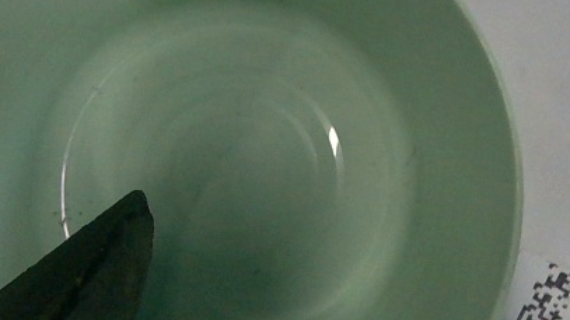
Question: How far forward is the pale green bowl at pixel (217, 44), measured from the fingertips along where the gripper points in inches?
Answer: Still 2.5 inches.

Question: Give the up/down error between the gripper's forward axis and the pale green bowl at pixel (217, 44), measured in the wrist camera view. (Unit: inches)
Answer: The pale green bowl at pixel (217, 44) is 0.1 inches up.

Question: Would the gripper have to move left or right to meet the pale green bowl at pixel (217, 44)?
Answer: Left for the pale green bowl at pixel (217, 44).

